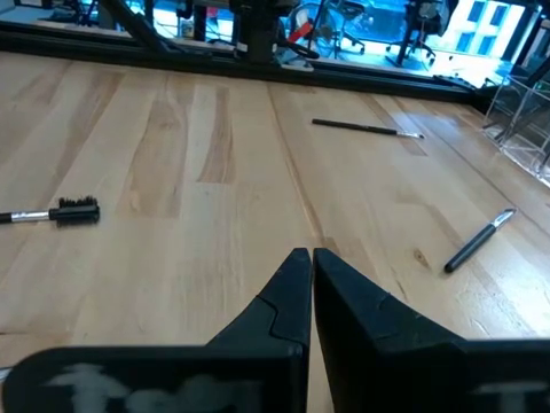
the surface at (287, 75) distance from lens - 0.543 meters
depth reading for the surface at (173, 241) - 0.243 meters
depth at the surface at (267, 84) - 0.533 meters
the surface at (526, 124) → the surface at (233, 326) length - 0.503 meters
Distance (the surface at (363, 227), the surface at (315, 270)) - 0.203 meters
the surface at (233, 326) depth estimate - 0.064 meters
